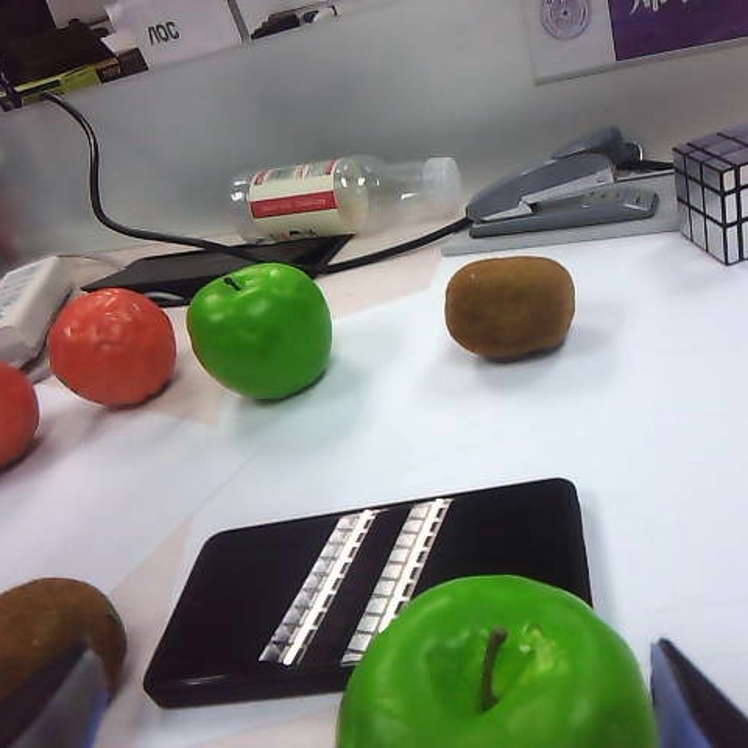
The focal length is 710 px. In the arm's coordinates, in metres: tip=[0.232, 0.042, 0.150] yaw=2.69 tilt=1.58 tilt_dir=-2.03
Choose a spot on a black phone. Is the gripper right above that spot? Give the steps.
Black phone: at (282, 606)
Where the gripper would land: below the picture
Gap right in the picture ≈ -0.091 m
Gap up in the picture ≈ 0.125 m
Picture right, in the arm's axes = (cos(yaw), sin(yaw)) = (cos(2.69), sin(2.69)) = (-0.900, 0.436)
Picture up, in the arm's axes = (-sin(yaw), cos(yaw)) = (-0.436, -0.900)
Move = gap right × picture right + gap up × picture up = -0.091 × (-0.900, 0.436) + 0.125 × (-0.436, -0.900) = (0.027, -0.152) m
New position = tip + move = (0.232, 0.042) + (0.027, -0.152) = (0.259, -0.110) m
Distance to move = √(0.027² + (-0.152)²) = 0.154 m
Lined up (within 0.02 m)? 0.154 ≥ 0.02, so no
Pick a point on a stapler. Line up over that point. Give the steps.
Stapler: at (571, 190)
Where the gripper would land: below the picture
Gap right in the picture ≈ 0.070 m
Gap up in the picture ≈ 0.426 m
Picture right, in the arm's axes = (cos(yaw), sin(yaw)) = (cos(2.69), sin(2.69)) = (-0.900, 0.436)
Picture up, in the arm's axes = (-sin(yaw), cos(yaw)) = (-0.436, -0.900)
Move = gap right × picture right + gap up × picture up = 0.070 × (-0.900, 0.436) + 0.426 × (-0.436, -0.900) = (-0.249, -0.353) m
New position = tip + move = (0.232, 0.042) + (-0.249, -0.353) = (-0.017, -0.311) m
Distance to move = √((-0.249)² + (-0.353)²) = 0.432 m
Lined up to begin with (within 0.02 m)? 0.432 ≥ 0.02, so no
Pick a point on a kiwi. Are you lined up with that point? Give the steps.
Kiwi: at (508, 304)
Where the gripper would land: below the picture
Gap right in the picture ≈ 0.016 m
Gap up in the picture ≈ 0.265 m
Picture right, in the arm's axes = (cos(yaw), sin(yaw)) = (cos(2.69), sin(2.69)) = (-0.900, 0.436)
Picture up, in the arm's axes = (-sin(yaw), cos(yaw)) = (-0.436, -0.900)
Move = gap right × picture right + gap up × picture up = 0.016 × (-0.900, 0.436) + 0.265 × (-0.436, -0.900) = (-0.130, -0.232) m
New position = tip + move = (0.232, 0.042) + (-0.130, -0.232) = (0.102, -0.190) m
Distance to move = √((-0.130)² + (-0.232)²) = 0.266 m
Lined up (within 0.02 m)? 0.266 ≥ 0.02, so no
